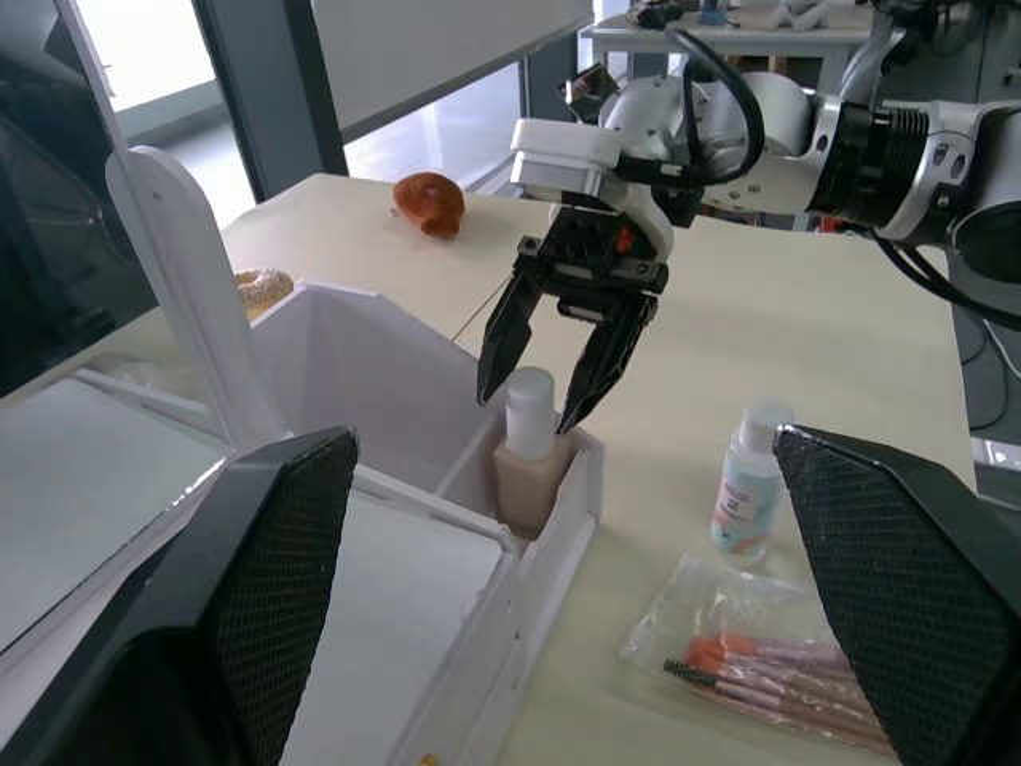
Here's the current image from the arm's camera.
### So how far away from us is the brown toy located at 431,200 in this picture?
69.7 cm

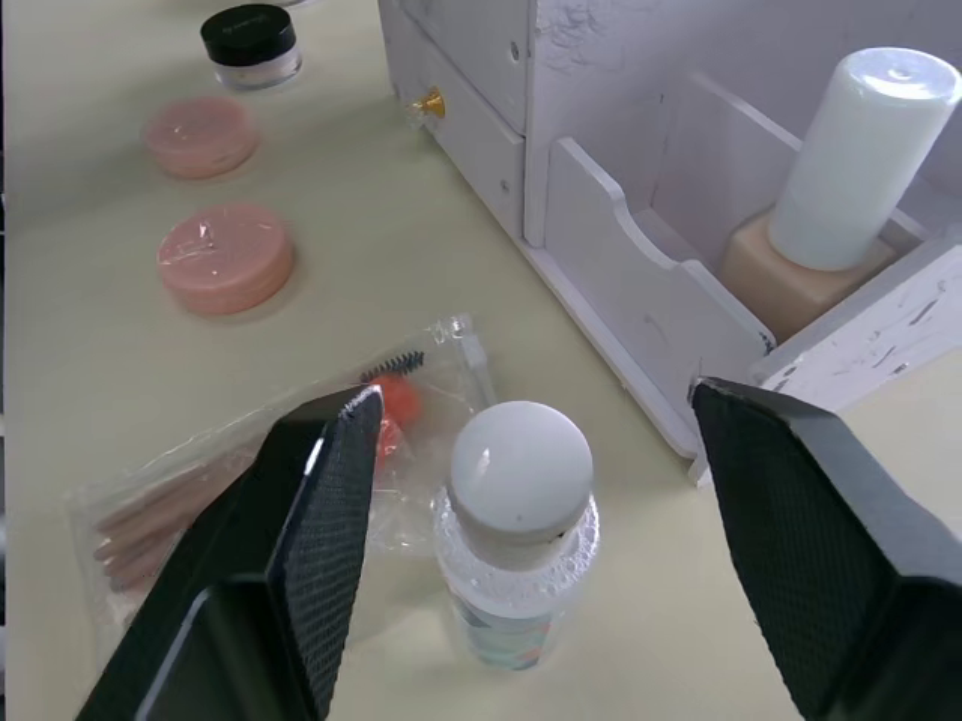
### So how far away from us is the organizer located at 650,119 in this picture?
21.7 cm

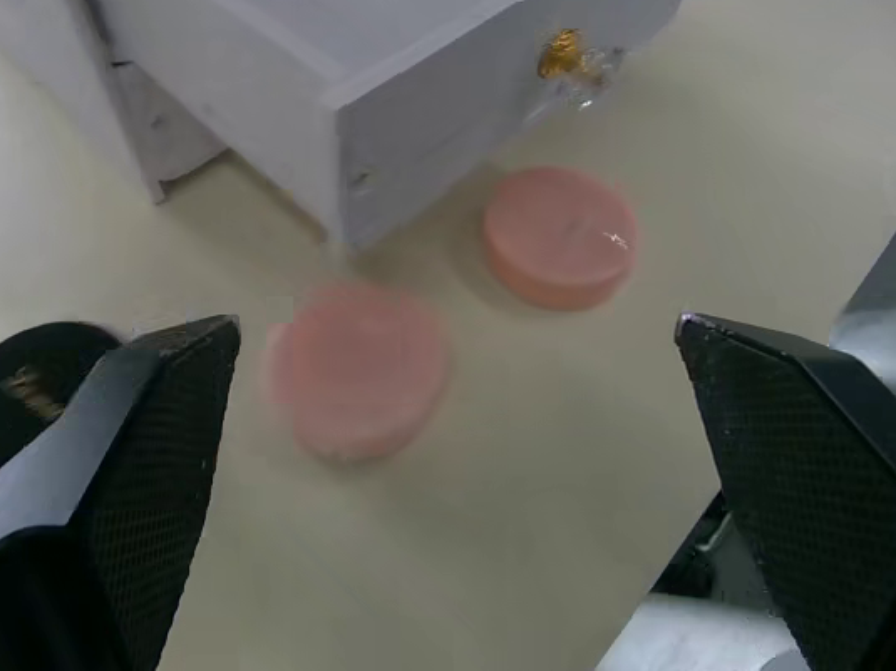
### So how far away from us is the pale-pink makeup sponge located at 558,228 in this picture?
23.5 cm

